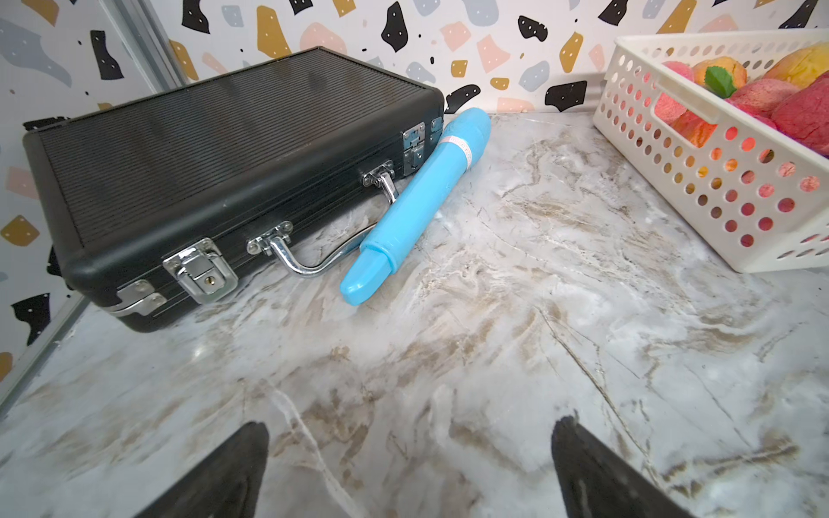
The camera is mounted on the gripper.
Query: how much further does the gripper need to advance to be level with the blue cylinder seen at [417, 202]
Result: around 16.2 cm
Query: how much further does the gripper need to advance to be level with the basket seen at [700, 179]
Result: around 18.1 cm
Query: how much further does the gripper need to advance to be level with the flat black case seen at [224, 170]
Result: around 14.0 cm
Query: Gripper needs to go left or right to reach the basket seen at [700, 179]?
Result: right
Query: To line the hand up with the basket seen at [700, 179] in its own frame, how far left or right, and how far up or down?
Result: 23.6 cm to the right / 4.3 cm up
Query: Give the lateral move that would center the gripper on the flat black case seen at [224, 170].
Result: 12.4 cm to the left
